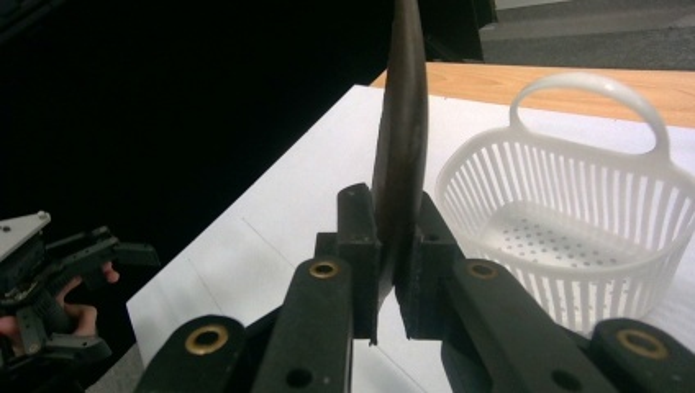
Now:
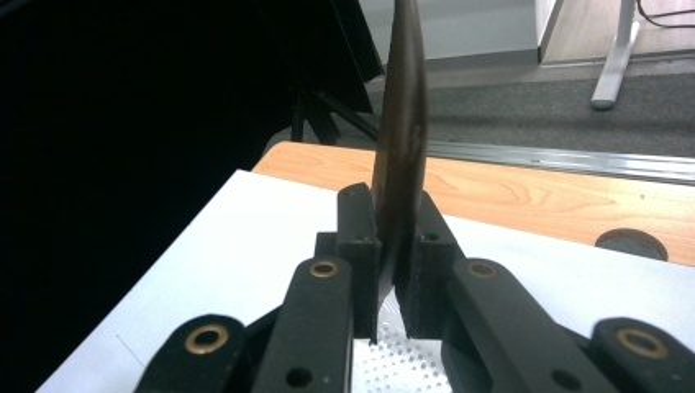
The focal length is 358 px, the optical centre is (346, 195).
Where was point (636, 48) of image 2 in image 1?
out of view
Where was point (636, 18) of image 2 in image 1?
out of view
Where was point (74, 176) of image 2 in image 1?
[200, 96]
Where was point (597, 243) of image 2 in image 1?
out of view
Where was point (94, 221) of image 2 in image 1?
[212, 141]
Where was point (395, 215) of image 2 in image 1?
on the gripper
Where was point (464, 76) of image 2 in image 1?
[597, 22]
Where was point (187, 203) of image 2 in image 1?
[290, 136]
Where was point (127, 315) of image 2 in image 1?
[250, 203]
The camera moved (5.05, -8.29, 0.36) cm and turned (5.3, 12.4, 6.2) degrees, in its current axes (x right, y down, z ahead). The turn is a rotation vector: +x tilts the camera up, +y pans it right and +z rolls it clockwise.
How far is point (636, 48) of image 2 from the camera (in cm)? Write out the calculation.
Match in image 1: out of view, so can't triangulate
Estimated depth ~ 129.8 cm
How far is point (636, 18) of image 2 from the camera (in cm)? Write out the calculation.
Match in image 1: out of view, so can't triangulate
Estimated depth ~ 139.8 cm
